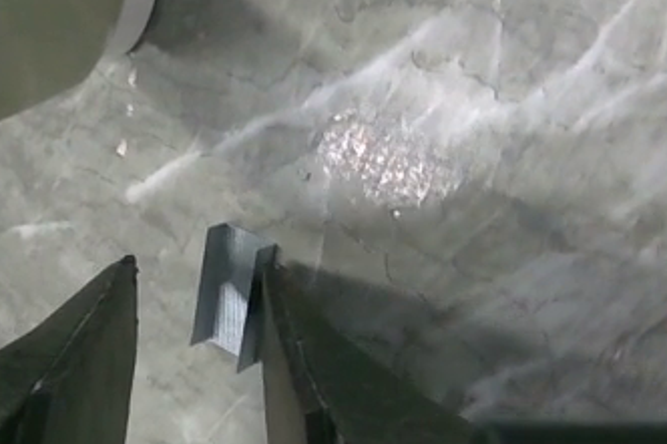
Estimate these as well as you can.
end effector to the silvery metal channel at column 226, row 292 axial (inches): 0.2
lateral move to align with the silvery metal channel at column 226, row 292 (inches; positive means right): +0.2
